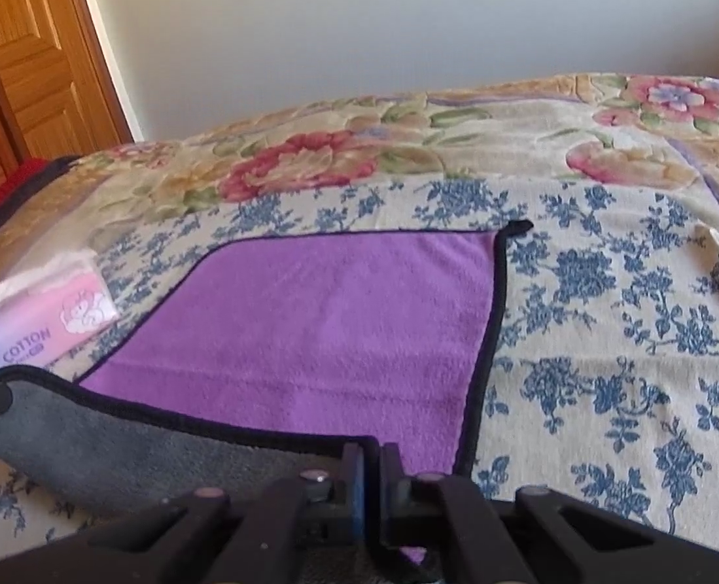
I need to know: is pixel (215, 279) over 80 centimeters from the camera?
nope
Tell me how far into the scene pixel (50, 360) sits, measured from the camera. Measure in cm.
36.8 centimeters
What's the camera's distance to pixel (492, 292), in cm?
31.6 centimeters
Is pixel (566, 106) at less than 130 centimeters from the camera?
yep
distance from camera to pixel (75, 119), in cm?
157.2 centimeters
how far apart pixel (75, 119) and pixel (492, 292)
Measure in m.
1.866 meters
